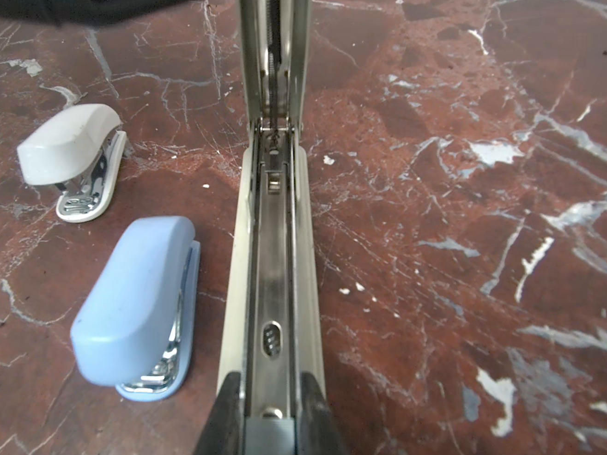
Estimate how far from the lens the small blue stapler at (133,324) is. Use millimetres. about 89 millimetres
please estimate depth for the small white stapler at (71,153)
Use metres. about 0.144 metres
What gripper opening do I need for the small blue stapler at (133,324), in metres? about 0.039 metres
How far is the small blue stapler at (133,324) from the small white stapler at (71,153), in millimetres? about 93 millimetres
